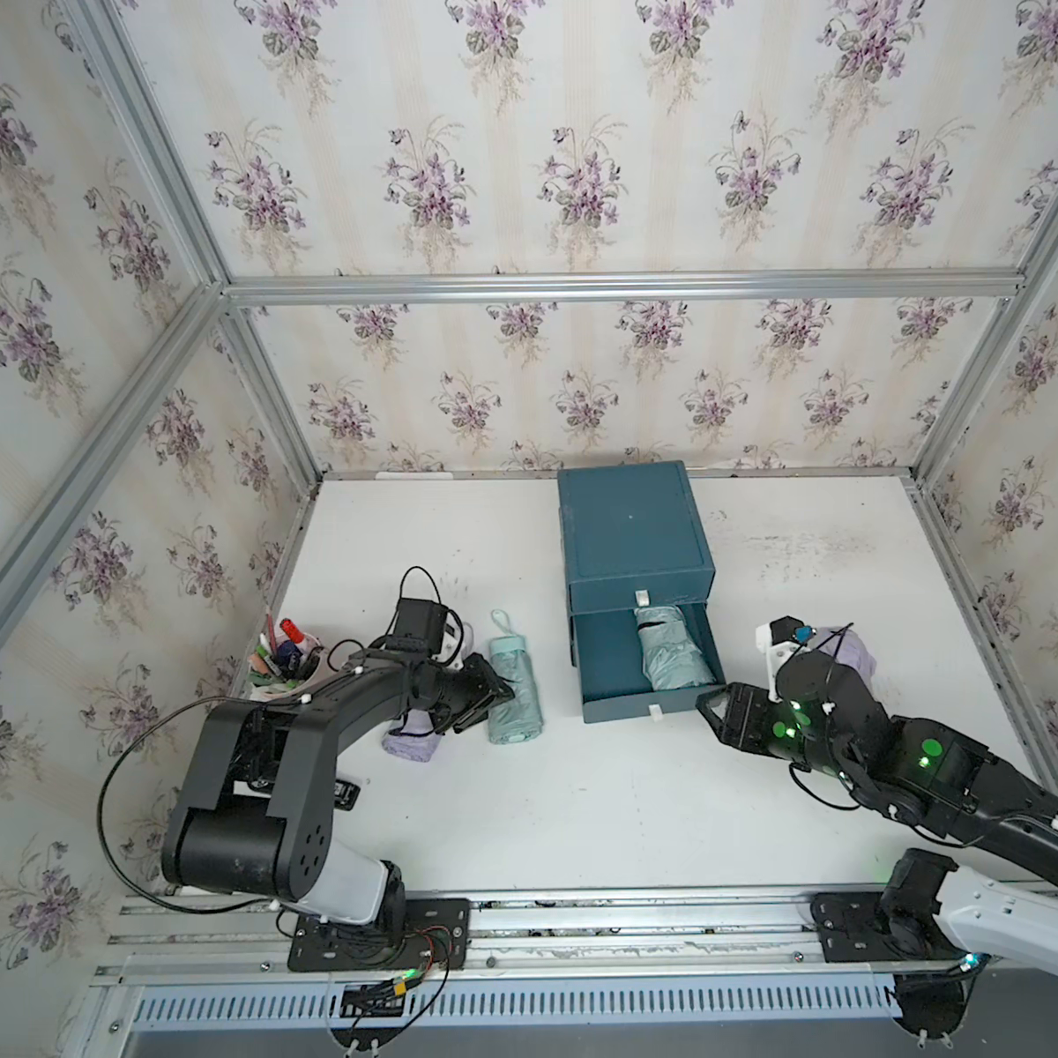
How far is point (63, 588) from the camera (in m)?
0.703
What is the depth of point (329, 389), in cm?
112.7
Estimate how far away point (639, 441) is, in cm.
122.9
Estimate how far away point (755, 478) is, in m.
1.257
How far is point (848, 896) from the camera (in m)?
0.769
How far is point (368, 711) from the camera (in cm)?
59.5
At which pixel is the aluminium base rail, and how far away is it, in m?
(733, 940), 0.747 m
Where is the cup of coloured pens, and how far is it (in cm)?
(280, 648), 87.9 cm
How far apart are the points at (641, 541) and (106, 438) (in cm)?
62.9
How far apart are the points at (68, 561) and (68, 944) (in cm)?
41.3
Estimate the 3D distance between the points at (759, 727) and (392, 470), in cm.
88.2
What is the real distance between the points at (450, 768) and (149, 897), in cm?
61.7
